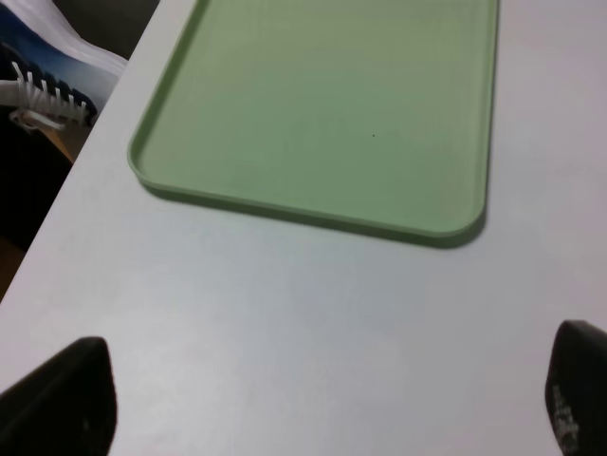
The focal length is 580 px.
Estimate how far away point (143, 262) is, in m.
0.383
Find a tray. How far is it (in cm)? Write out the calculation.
Position in the image: (332, 113)
Endpoints: (151, 99), (490, 120)
Size in the image = sqrt((490 - 151)**2 + (120 - 99)**2) = 340 px
Physical size ~ 26.1 cm
Distance = focal length * physical size / size in the image = 580 * 26.1 / 340 = 44.5 cm
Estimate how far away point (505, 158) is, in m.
0.430
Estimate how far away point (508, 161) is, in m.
0.428
